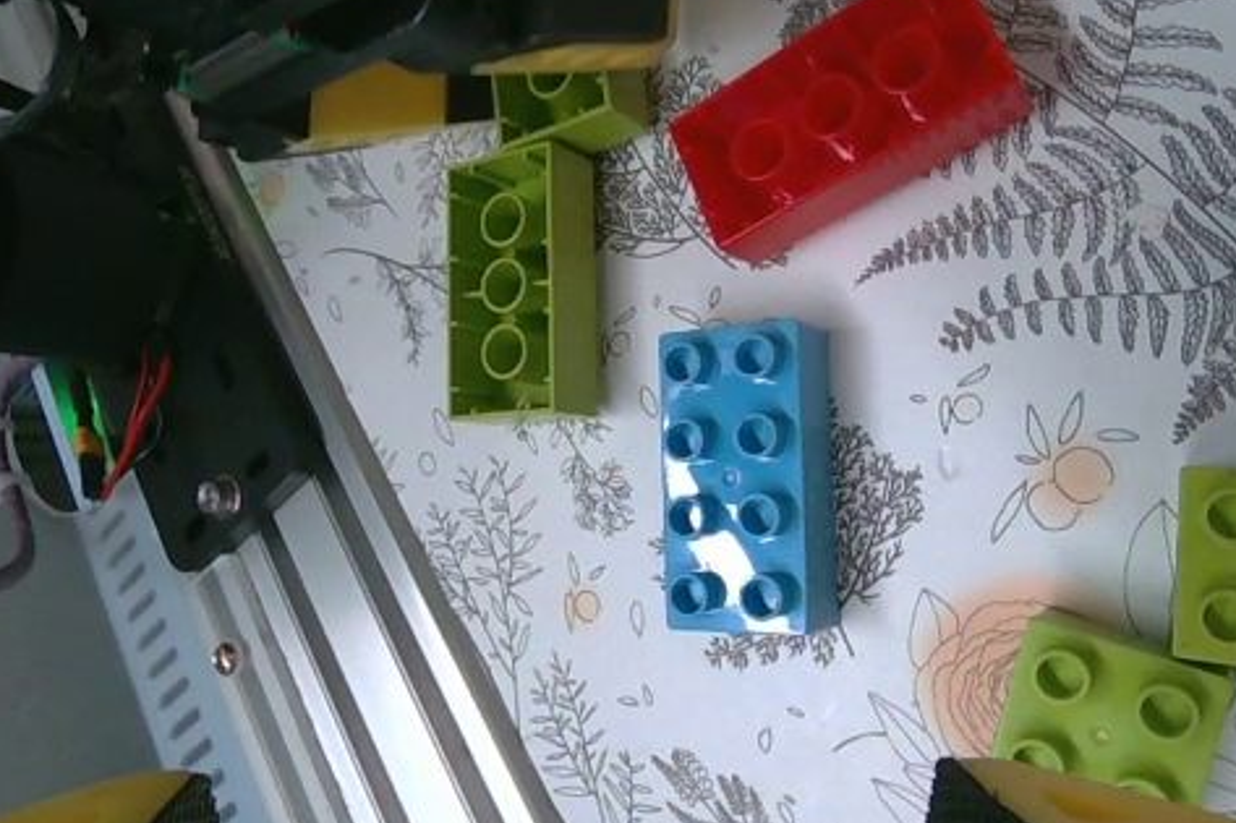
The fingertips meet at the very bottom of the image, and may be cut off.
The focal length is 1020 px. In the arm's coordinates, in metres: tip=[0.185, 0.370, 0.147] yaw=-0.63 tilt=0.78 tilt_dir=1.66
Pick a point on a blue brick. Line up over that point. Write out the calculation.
Blue brick: pixel (746, 474)
Where the gripper would land: (932, 665)
Gap right in the image: about -0.030 m
Gap up in the image: about 0.039 m
Image right, in the arm's axes = (cos(yaw), sin(yaw)) = (cos(-0.63), sin(-0.63)) = (0.808, -0.589)
Image up, in the arm's axes = (-sin(yaw), cos(yaw)) = (0.589, 0.808)
Move = gap right * image right + gap up * image up = -0.030 * (0.808, -0.589) + 0.039 * (0.589, 0.808) = (-0.001, 0.049) m
Goal = tip + move = (0.185, 0.370) + (-0.001, 0.049) = (0.184, 0.419) m
Length of the move = sqrt((-0.001)^2 + 0.049^2) = 0.049 m
Lined up before the move (within 0.02 m)? 0.049 >= 0.02, so no
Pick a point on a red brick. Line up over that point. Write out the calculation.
Red brick: pixel (850, 100)
Where the gripper would land: (932, 665)
Gap right in the image: about -0.003 m
Gap up in the image: about 0.111 m
Image right, in the arm's axes = (cos(yaw), sin(yaw)) = (cos(-0.63), sin(-0.63)) = (0.808, -0.589)
Image up, in the arm's axes = (-sin(yaw), cos(yaw)) = (0.589, 0.808)
Move = gap right * image right + gap up * image up = -0.003 * (0.808, -0.589) + 0.111 * (0.589, 0.808) = (0.063, 0.091) m
Goal = tip + move = (0.185, 0.370) + (0.063, 0.091) = (0.248, 0.461) m
Length of the move = sqrt(0.063^2 + 0.091^2) = 0.111 m
Lined up before the move (within 0.02 m)? 0.111 >= 0.02, so no
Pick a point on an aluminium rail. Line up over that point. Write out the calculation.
Aluminium rail: pixel (424, 740)
Where the gripper would land: (932, 665)
Gap right in the image: about -0.135 m
Gap up in the image: about -0.027 m
Image right, in the arm's axes = (cos(yaw), sin(yaw)) = (cos(-0.63), sin(-0.63)) = (0.808, -0.589)
Image up, in the arm's axes = (-sin(yaw), cos(yaw)) = (0.589, 0.808)
Move = gap right * image right + gap up * image up = -0.135 * (0.808, -0.589) + (-0.027) * (0.589, 0.808) = (-0.125, 0.058) m
Goal = tip + move = (0.185, 0.370) + (-0.125, 0.058) = (0.060, 0.428) m
Length of the move = sqrt((-0.125)^2 + 0.058^2) = 0.138 m
Lined up before the move (within 0.02 m)? 0.138 >= 0.02, so no
